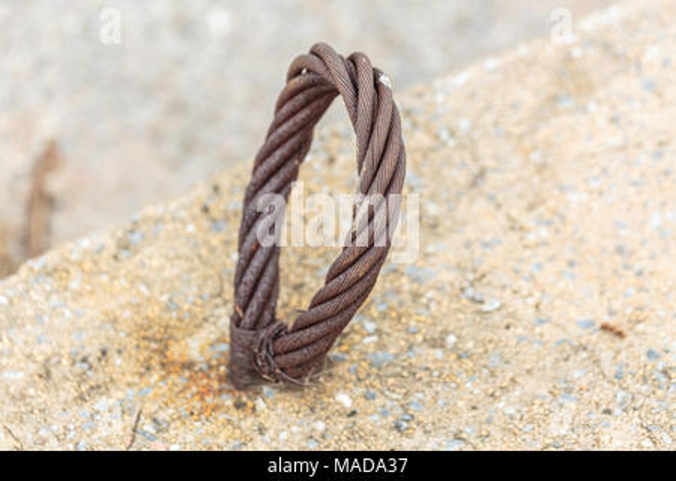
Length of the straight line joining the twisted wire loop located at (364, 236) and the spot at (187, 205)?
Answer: about 9.2 in
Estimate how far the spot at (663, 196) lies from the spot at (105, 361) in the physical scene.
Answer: about 14.2 in
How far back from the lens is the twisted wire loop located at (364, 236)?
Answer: about 25.7 in
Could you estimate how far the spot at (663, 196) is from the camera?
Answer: about 32.4 in
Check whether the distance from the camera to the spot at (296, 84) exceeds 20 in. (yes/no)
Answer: yes
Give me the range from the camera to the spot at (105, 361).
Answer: about 30.0 in
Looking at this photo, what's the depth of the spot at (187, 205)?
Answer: about 33.8 in
